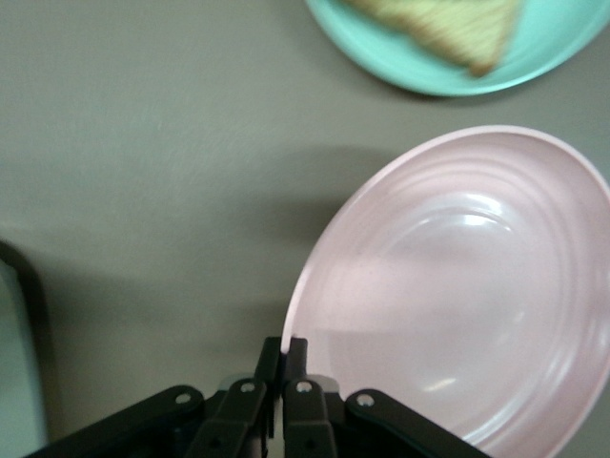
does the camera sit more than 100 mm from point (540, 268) Yes
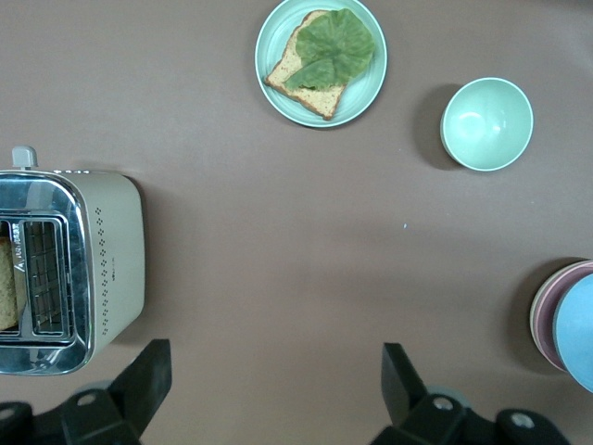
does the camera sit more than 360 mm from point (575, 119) Yes
